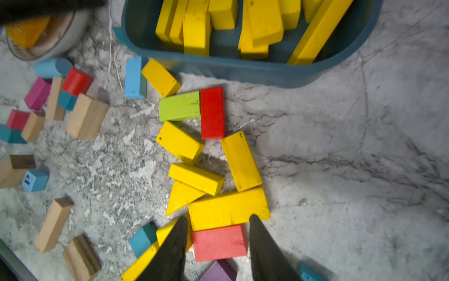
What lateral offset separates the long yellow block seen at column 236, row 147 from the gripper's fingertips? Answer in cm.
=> right by 1.9 cm
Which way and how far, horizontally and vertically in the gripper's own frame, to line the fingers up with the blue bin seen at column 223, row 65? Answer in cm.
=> right by 0.3 cm; up by 7.7 cm
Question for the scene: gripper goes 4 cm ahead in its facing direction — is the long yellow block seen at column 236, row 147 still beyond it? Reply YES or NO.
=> YES
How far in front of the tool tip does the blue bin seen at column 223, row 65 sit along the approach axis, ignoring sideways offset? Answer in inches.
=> 3.7 in
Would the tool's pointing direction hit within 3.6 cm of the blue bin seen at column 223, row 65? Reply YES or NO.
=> NO
